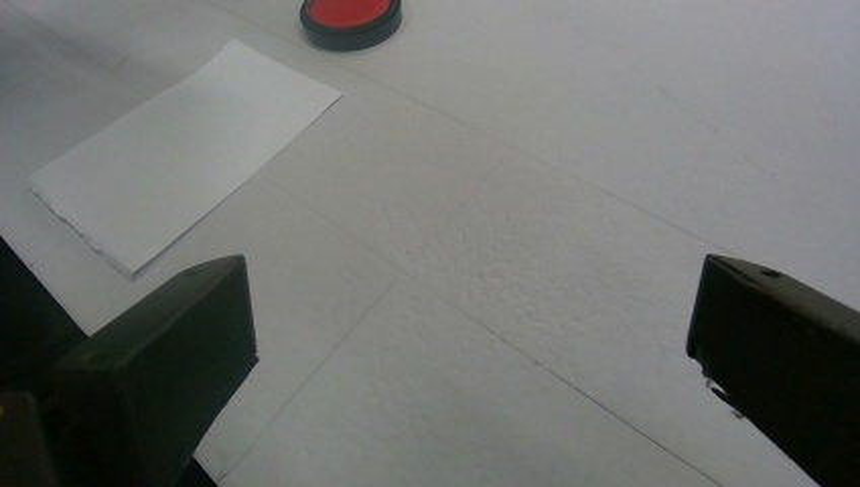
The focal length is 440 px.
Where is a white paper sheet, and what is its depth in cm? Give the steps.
Pixel: (147, 177)
Endpoints: (77, 230), (276, 63)
Span in the image = sqrt((276 - 77)**2 + (230 - 63)**2) = 260 px
Actual span ~ 15.0 cm
Depth = focal length * actual span / span in the image = 440 * 15.0 / 260 = 25.4 cm
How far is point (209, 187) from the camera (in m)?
0.23
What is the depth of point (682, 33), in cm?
27.5
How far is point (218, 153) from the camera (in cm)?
24.8
